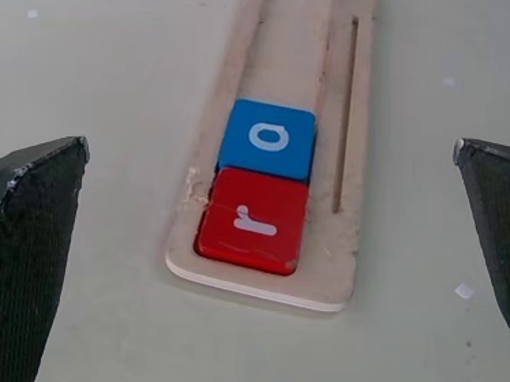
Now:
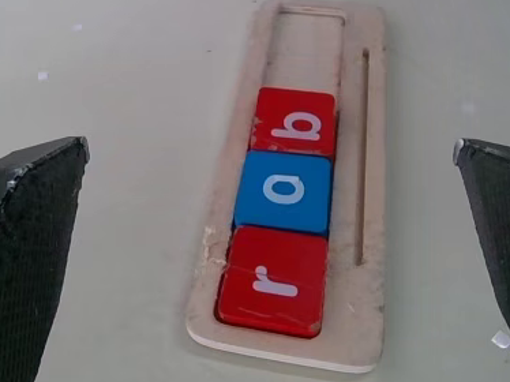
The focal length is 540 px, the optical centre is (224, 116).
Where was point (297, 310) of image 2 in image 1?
[275, 248]
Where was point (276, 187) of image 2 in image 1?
[261, 134]
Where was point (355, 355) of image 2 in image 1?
[327, 293]
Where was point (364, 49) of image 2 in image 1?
[354, 17]
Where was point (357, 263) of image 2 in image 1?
[335, 211]
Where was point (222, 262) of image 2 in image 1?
[205, 200]
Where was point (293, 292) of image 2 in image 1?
[272, 232]
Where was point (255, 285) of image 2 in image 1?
[236, 223]
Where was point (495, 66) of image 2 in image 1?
[476, 45]
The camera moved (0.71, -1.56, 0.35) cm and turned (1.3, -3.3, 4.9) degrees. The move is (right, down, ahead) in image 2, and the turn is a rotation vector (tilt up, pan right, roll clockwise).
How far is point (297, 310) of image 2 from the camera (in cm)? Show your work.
Match in image 1: (275, 248)
Lens distortion: small
Without the rotation = (275, 248) rotated by (-1.3, 3.3, -4.9) degrees = (319, 256)
Disparity in y = 256 - 310 = -54 px
Pixels from centre = 256 - 116 = 140 px
Depth = (focal length * move down - pixels from centre * move ahead) / disparity = (540 * (-1.56) - 140 * 0.35) / (-54) = (-842.4 - 49) / (-54) = -891.4 / (-54) = 16.5 cm
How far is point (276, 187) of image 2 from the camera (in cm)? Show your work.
Match in image 1: (261, 134)
Lens distortion: small
Without the rotation = (261, 134) rotated by (-1.3, 3.3, -4.9) degrees = (294, 142)
Disparity in y = 142 - 187 = -45 px
Pixels from centre = 142 - 116 = 26 px
Depth = (focal length * move down - pixels from centre * move ahead) / disparity = (540 * (-1.56) - 26 * 0.35) / (-45) = (-842.4 - 9.1) / (-45) = -851.5 / (-45) = 18.9 cm
